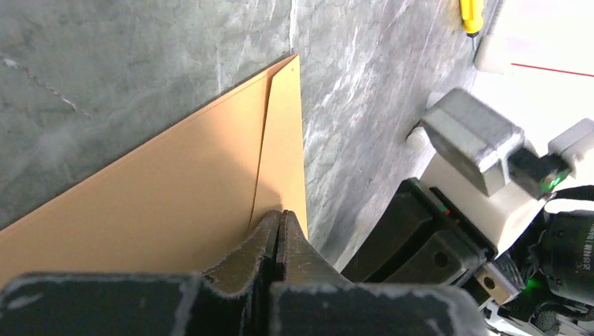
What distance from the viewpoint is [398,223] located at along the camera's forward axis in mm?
186

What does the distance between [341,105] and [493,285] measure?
119 mm

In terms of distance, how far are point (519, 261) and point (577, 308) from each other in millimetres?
79

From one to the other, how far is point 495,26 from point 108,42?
0.573 m

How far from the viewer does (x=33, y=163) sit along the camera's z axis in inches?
2.58

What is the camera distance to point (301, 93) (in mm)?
140

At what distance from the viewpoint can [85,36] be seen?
2.61 inches

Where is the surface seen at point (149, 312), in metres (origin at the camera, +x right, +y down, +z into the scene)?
(-0.014, 0.014, 0.032)

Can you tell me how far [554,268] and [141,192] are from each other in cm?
22.9

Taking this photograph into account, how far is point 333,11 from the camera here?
0.140 meters

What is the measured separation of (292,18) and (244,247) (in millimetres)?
80

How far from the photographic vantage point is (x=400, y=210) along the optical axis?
18.6 cm

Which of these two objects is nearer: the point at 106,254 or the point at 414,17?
the point at 106,254

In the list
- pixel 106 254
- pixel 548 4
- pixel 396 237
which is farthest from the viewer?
pixel 548 4

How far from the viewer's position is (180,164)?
9.6 centimetres

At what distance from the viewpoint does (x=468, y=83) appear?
56.4 cm

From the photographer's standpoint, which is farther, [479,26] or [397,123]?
[479,26]

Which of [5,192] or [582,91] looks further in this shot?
[582,91]

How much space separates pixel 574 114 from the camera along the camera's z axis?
607 mm

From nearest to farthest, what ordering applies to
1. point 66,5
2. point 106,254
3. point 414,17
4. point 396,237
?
point 66,5
point 106,254
point 396,237
point 414,17

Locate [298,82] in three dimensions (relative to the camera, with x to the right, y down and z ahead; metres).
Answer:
(0.001, -0.034, 0.133)

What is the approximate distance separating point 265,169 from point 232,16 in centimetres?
5.7

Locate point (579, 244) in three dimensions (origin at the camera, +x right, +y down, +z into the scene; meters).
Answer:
(0.160, 0.043, 0.191)
